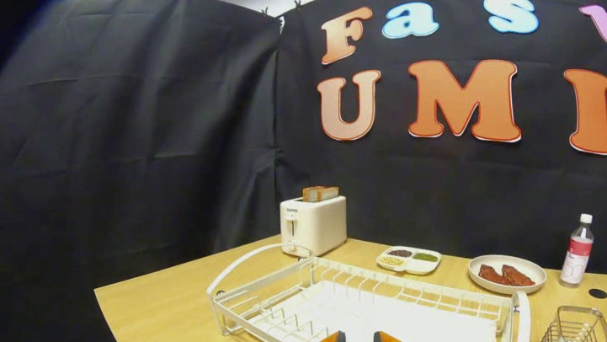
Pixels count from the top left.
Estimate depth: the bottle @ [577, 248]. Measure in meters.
0.333 m
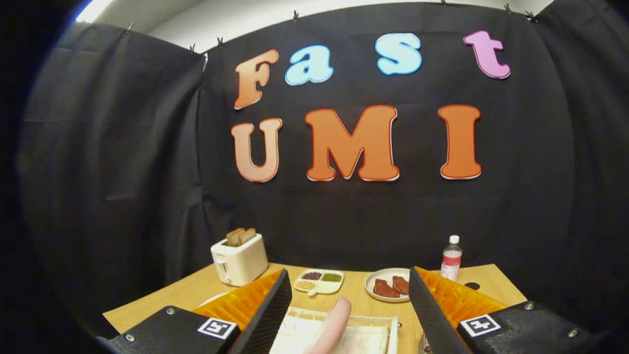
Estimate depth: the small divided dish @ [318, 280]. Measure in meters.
0.662 m
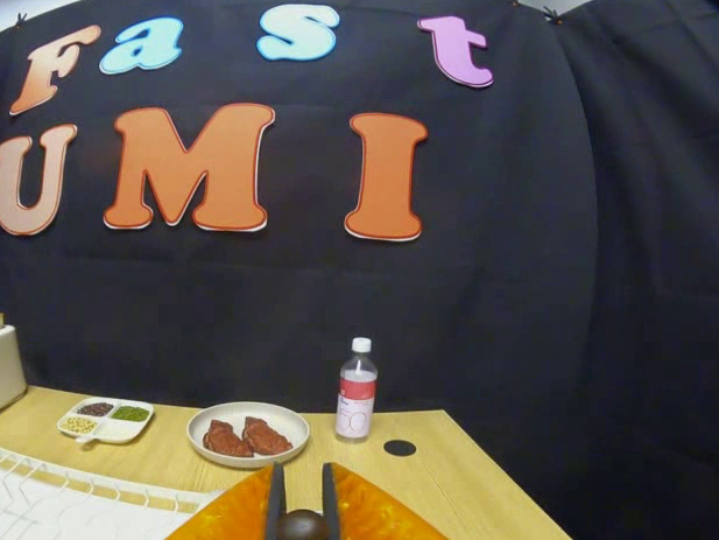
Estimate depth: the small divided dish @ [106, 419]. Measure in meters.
0.453 m
